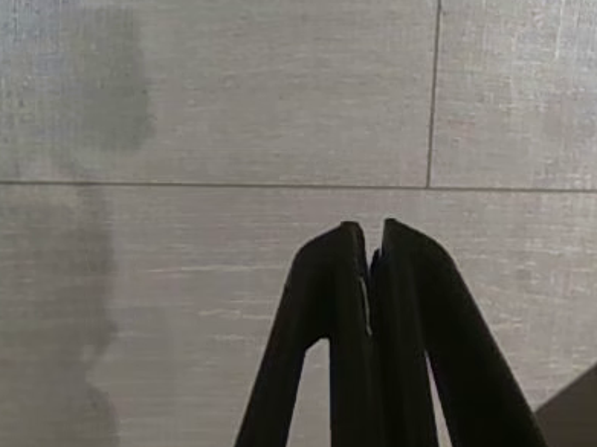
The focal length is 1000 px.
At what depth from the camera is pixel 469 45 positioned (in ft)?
1.433

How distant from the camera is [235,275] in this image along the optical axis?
467 millimetres

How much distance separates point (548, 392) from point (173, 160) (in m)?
0.213

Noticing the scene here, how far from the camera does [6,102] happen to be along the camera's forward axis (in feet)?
1.456

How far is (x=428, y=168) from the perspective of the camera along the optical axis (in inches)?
17.83

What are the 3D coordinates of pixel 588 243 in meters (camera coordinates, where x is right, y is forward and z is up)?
(0.134, 0.463, -0.010)

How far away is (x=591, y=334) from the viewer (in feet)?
1.562

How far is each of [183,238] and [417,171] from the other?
11.1 centimetres

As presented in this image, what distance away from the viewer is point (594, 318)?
0.473 m

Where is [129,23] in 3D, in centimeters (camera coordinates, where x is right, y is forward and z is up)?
(-7.2, 43.4, 8.5)

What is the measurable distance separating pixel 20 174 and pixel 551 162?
240mm

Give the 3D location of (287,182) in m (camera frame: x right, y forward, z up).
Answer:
(-0.005, 0.455, 0.018)

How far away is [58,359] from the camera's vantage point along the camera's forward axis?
1.578ft

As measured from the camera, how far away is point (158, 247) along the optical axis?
464mm

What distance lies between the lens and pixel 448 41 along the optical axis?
43.6cm

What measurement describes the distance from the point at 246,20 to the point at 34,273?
15.4 cm

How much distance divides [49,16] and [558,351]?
28.0 cm

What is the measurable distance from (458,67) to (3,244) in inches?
8.74
